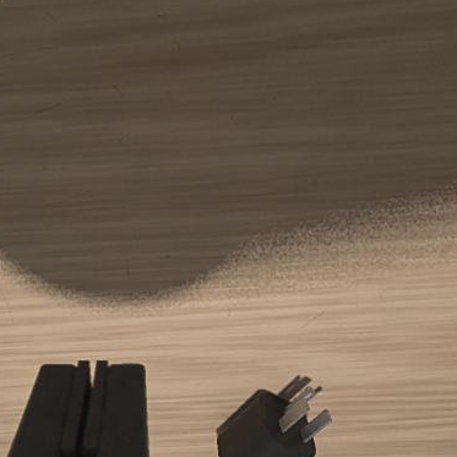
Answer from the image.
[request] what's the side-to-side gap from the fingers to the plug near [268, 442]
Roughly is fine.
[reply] 6 centimeters to the right or so.
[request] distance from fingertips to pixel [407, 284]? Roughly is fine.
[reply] 17 centimeters from the fingertips.
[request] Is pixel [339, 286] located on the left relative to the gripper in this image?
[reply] no
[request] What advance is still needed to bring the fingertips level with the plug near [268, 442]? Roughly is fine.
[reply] 10 centimeters in the pointing direction.
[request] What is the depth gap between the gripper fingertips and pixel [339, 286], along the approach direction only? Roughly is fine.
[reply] Estimated 12 centimeters.
